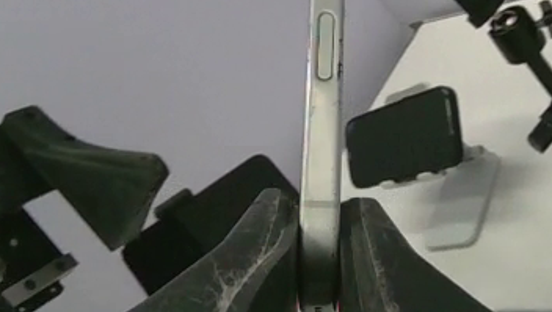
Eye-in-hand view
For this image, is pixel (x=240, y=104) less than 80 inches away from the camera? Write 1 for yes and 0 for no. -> 1
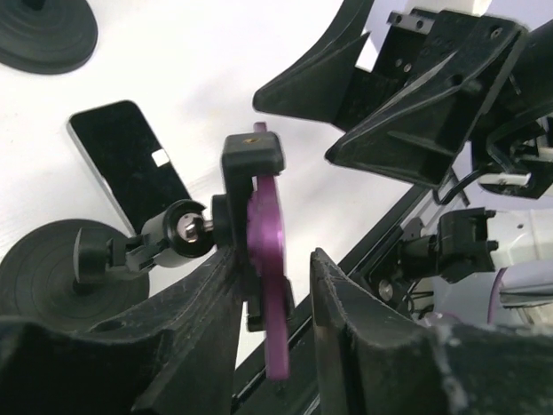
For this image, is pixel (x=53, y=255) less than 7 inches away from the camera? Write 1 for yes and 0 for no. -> 0
